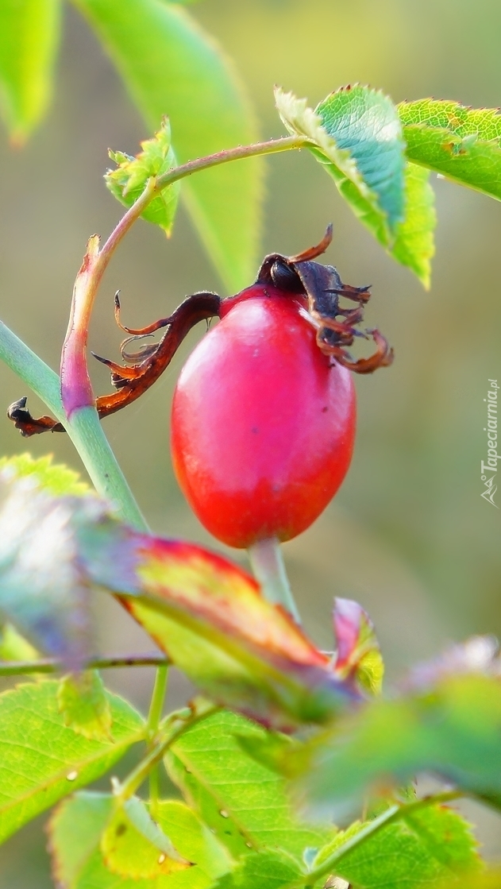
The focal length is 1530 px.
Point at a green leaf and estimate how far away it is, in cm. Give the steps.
Position in the image: (369, 168)
Endpoints: (281, 90), (428, 285)
Size in the image = √((428 − 281)² + (285 − 90)²) = 244 px
Real size ≈ 1.9 cm
Depth = focal length × real size / size in the image = 1530 × 1.9 / 244 = 11.9 cm
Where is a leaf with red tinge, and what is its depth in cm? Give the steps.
Position in the image: (215, 627)
Endpoints: (82, 528), (332, 715)
Size in the image = √((332 − 82)² + (715 − 528)²) = 312 px
Real size ≈ 1.9 cm
Depth = focal length × real size / size in the image = 1530 × 1.9 / 312 = 9.3 cm
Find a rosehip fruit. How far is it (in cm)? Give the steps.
Position in the image: (262, 421)
Endpoints: (252, 544), (269, 286)
Size in the image = √((269 − 252)² + (544 − 286)²) = 259 px
Real size ≈ 2.1 cm
Depth = focal length × real size / size in the image = 1530 × 2.1 / 259 = 12.4 cm
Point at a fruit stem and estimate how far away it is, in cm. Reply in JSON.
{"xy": [273, 574], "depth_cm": 11.7}
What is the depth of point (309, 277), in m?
0.13
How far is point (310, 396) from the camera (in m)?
0.12
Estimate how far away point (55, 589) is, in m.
0.09
